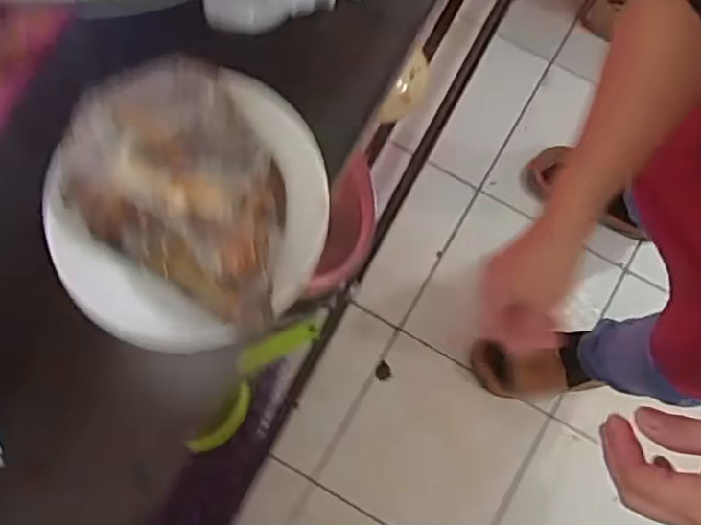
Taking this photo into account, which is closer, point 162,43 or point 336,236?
point 162,43

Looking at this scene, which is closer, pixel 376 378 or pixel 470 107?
pixel 376 378

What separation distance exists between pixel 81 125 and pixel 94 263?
72mm

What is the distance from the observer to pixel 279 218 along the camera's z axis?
1.180 feet

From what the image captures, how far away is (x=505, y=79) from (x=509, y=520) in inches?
32.40

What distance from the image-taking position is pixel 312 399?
1.14 metres

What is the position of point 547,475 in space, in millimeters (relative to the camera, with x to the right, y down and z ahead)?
(348, 377, 1154)

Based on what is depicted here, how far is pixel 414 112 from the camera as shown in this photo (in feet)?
3.90

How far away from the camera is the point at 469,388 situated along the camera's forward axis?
1.17m

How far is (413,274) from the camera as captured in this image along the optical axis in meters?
1.20

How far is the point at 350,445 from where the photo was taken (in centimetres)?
114.8

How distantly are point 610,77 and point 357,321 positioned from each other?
2.524ft

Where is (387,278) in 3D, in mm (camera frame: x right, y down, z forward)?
(68, 29, 1197)

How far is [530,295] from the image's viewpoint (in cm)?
51.0

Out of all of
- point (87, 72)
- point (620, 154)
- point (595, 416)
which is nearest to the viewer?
point (87, 72)

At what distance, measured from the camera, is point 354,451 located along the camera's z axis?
45.17 inches

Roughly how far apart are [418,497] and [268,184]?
3.010ft

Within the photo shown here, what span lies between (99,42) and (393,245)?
876 millimetres

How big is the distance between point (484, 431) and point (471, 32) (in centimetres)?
77.1

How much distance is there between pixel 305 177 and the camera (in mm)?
366

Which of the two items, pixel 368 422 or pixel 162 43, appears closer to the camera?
pixel 162 43

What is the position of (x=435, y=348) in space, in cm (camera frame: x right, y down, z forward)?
(15.4, 15.4, 118.0)

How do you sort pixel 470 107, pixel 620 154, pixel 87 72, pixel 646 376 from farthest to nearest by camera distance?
1. pixel 470 107
2. pixel 646 376
3. pixel 620 154
4. pixel 87 72
